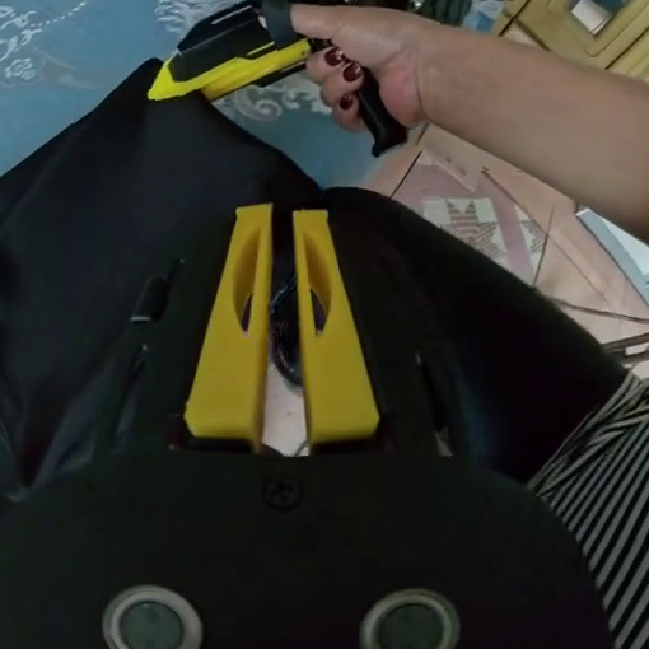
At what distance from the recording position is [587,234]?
1.681m

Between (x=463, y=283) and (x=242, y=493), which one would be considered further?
(x=463, y=283)

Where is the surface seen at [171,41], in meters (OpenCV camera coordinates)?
(-0.232, -0.422, 0.392)

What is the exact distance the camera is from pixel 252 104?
410 mm

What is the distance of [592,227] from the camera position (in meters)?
1.633

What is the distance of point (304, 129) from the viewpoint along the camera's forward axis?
42.7 centimetres

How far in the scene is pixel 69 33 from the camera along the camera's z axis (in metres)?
0.337

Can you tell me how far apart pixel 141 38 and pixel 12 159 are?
279 mm

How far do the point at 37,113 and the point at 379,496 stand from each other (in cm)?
55.6

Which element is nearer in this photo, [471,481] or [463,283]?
[471,481]

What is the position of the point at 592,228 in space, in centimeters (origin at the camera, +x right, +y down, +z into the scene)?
(150.0, -41.7, 164.0)

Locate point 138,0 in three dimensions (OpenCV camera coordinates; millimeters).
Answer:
(-316, -536, 378)

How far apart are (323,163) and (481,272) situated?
0.244m

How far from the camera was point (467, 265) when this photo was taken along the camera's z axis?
1.104 ft

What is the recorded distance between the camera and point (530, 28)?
3.299 ft

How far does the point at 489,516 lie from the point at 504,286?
1.028 ft

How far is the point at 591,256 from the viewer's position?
65.67 inches

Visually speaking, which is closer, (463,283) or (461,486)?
(461,486)

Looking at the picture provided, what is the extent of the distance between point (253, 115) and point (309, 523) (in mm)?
477

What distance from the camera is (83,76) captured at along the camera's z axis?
34.3 cm
